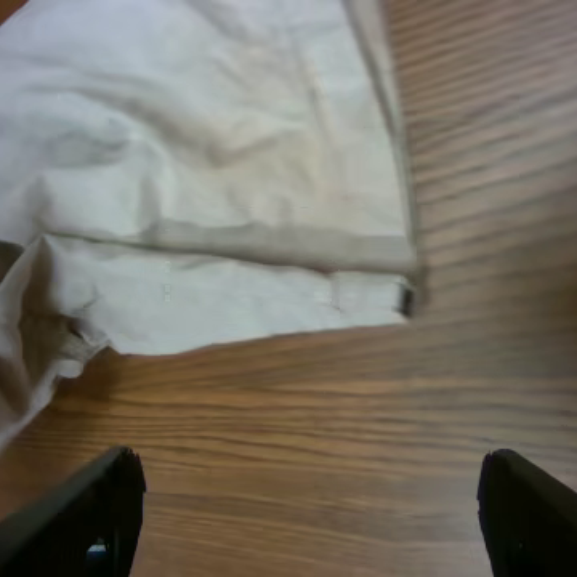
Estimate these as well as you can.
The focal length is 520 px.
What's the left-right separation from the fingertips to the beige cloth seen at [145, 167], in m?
0.094m to the left
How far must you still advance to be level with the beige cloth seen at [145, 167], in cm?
22.0cm
